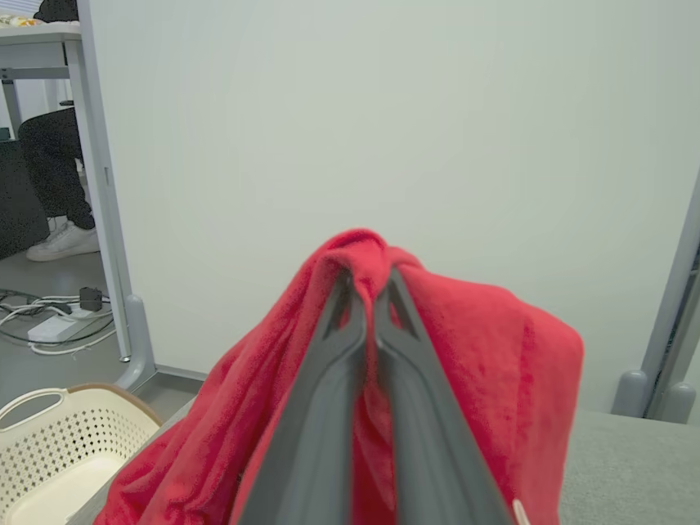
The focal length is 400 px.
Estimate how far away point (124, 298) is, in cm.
85.8
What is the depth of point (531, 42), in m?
0.544
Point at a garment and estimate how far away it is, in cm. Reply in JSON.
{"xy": [49, 137], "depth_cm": 158.4}
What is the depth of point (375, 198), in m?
0.664
